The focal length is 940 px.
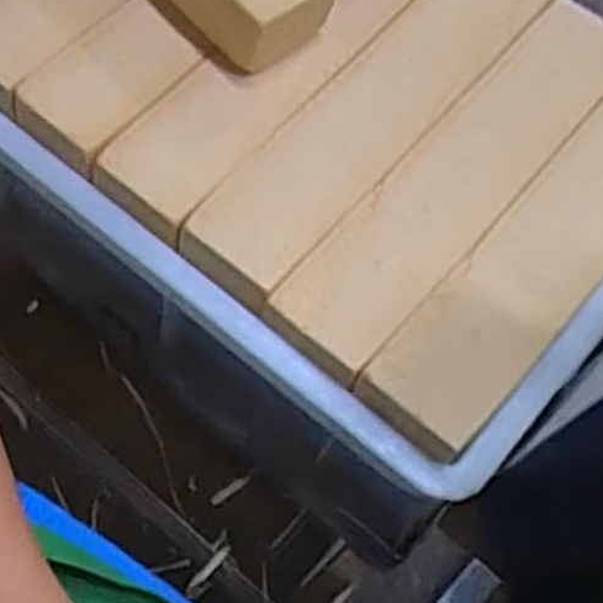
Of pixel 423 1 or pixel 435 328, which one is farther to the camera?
pixel 423 1

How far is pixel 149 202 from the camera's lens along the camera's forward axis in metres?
0.609

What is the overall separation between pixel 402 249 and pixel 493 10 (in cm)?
22.9

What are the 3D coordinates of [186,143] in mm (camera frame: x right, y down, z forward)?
(-78, -107, 633)

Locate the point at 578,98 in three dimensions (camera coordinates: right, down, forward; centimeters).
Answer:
(19.9, -14.7, 72.1)

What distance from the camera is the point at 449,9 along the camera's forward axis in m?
0.741

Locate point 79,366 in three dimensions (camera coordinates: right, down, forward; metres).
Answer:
(-0.329, 0.097, 1.358)

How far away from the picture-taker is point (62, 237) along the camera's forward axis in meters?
0.701

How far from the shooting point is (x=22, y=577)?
35.3 centimetres

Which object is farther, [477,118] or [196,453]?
[196,453]

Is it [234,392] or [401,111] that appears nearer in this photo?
[401,111]

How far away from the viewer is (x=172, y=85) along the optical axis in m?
0.653

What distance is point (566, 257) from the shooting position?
65.5 cm

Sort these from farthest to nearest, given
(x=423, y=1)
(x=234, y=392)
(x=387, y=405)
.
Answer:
(x=234, y=392), (x=423, y=1), (x=387, y=405)

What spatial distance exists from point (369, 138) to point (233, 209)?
118mm

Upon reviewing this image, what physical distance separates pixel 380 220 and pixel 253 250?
0.313 feet

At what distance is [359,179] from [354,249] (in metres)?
0.055

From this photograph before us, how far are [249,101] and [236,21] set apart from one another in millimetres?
55

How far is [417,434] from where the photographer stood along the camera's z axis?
585mm

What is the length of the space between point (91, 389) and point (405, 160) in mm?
823

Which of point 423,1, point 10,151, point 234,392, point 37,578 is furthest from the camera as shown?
point 234,392

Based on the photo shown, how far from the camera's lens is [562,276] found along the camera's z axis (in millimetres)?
646

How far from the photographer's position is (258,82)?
26.55 inches
